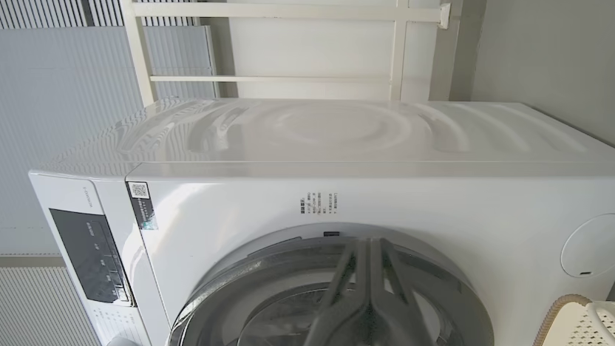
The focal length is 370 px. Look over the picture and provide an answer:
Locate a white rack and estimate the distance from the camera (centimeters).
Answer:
(270, 10), 104.1 centimeters

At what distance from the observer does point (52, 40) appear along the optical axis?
1219mm

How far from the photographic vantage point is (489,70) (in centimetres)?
100.2

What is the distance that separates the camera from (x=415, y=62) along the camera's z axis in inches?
45.03

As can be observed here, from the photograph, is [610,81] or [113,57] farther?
[113,57]

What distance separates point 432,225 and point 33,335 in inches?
79.01

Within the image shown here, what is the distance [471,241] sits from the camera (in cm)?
43.0

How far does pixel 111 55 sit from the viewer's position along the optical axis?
1.225 metres

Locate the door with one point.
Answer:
(210, 338)

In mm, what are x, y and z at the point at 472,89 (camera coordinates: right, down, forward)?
(509, -257, 1068)

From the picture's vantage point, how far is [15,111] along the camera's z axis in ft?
4.292

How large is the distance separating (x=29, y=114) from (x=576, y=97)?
1574mm

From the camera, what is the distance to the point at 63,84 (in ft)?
4.160

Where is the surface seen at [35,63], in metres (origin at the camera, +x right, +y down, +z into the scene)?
(-0.849, -0.344, 1.249)

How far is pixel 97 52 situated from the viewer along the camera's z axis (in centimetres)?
122.4

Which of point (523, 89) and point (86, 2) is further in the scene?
point (86, 2)

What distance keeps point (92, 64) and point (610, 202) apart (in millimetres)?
1392

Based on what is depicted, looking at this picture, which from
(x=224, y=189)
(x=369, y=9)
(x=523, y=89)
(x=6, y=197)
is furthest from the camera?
(x=6, y=197)

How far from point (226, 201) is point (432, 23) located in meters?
0.920
